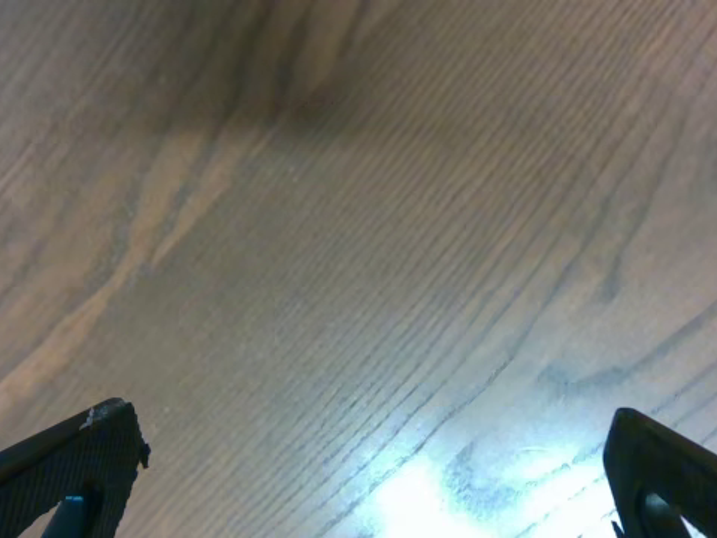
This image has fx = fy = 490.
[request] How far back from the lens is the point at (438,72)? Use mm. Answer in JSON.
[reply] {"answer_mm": 237}
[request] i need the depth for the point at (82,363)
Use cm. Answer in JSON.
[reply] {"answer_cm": 25.6}
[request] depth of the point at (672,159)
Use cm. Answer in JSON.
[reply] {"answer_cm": 23.5}
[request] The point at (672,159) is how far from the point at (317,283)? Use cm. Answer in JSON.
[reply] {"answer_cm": 18.7}
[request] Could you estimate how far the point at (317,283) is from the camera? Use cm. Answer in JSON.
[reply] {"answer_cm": 24.7}
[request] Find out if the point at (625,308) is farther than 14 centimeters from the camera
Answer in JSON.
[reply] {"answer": true}
